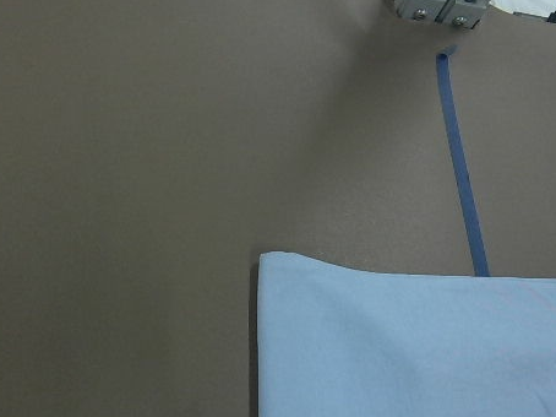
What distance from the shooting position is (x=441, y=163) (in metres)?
0.38

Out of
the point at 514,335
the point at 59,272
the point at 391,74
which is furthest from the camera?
the point at 391,74

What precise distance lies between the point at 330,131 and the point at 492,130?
123mm

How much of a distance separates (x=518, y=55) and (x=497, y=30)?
0.03m

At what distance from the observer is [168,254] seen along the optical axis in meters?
0.30

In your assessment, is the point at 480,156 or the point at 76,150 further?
the point at 480,156

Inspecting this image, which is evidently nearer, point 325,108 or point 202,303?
point 202,303

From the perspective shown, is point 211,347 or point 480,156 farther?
point 480,156

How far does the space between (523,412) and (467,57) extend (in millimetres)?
256

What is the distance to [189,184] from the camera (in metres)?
0.33

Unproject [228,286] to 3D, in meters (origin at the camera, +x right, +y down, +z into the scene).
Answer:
(-0.027, 0.042, 0.305)

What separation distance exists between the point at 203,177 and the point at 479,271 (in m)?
0.18

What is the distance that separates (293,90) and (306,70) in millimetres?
21

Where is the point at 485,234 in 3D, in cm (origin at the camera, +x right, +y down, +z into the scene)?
(13.1, 1.7, 36.4)

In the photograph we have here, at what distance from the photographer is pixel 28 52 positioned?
1.119 feet

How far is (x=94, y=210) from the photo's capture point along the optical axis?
1.003 ft

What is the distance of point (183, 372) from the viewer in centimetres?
27.8

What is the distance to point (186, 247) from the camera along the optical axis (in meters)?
0.31

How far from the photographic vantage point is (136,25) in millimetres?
372

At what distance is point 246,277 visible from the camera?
310 mm

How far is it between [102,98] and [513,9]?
1.659 ft

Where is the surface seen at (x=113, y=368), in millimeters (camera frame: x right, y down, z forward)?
(-79, 77, 271)

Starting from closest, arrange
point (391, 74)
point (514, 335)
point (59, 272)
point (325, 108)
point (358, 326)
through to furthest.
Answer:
point (59, 272) → point (358, 326) → point (514, 335) → point (325, 108) → point (391, 74)
